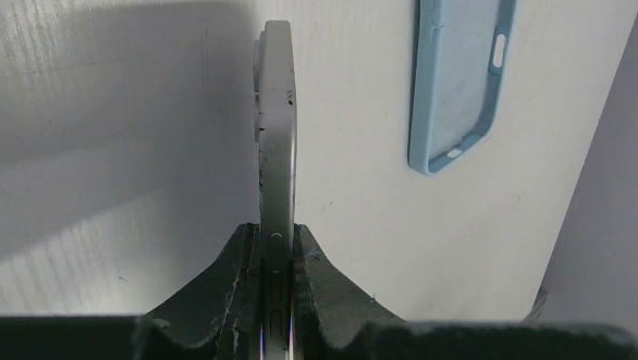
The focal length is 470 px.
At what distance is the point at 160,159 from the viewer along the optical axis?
0.150 meters

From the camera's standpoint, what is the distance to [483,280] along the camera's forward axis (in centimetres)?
48.1

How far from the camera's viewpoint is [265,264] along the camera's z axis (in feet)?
0.360

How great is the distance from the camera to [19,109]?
11.3cm

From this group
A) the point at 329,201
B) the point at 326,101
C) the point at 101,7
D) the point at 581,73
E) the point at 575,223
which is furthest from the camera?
the point at 575,223

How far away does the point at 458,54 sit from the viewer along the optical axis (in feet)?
0.859

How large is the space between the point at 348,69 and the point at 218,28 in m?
0.071

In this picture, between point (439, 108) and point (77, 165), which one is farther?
point (439, 108)

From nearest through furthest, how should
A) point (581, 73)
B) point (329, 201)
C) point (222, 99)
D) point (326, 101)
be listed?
point (222, 99), point (326, 101), point (329, 201), point (581, 73)

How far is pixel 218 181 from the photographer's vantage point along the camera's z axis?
0.564ft

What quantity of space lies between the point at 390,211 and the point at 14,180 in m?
0.205

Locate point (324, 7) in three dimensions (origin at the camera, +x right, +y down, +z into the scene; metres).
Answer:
(0.002, -0.065, 0.179)

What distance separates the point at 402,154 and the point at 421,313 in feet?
0.579

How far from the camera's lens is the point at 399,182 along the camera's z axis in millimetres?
275

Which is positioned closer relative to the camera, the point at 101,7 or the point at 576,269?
the point at 101,7

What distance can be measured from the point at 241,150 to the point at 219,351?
0.126 m

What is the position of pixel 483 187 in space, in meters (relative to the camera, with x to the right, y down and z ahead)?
(0.128, 0.006, 0.378)

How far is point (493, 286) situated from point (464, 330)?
0.524m

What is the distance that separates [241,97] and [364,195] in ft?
0.352

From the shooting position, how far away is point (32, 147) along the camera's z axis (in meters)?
0.118

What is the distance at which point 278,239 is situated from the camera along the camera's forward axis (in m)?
0.107

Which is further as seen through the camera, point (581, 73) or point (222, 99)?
point (581, 73)

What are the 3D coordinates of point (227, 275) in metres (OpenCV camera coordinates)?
(-0.019, 0.020, 0.097)
